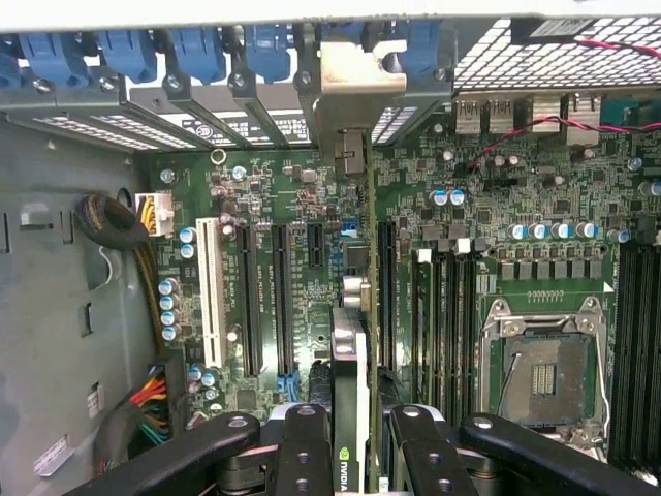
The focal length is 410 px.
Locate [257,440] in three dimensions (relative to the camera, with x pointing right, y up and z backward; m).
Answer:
(-0.017, -0.045, -0.097)

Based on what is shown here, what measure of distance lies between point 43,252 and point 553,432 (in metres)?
0.289

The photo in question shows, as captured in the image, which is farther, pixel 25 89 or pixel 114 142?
pixel 114 142

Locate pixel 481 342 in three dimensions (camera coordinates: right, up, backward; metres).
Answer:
(0.092, -0.054, -0.244)

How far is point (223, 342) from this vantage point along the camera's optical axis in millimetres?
238

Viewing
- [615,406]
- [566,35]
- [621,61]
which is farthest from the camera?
[615,406]

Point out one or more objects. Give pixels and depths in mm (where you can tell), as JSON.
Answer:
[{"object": "gpu", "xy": [349, 358]}, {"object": "motherboard", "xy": [311, 257], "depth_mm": 231}]

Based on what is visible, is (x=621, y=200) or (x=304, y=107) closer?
(x=304, y=107)

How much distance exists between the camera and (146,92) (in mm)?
131

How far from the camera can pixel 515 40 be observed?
105 mm

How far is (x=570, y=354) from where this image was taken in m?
0.245

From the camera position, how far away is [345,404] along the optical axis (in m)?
0.135

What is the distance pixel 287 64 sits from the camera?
0.115 m

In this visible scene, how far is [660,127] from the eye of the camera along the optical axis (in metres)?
0.229

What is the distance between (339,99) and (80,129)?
0.358 ft

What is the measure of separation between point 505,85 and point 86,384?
0.238 meters

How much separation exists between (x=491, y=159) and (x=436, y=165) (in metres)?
0.031

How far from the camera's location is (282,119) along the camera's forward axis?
0.165 m
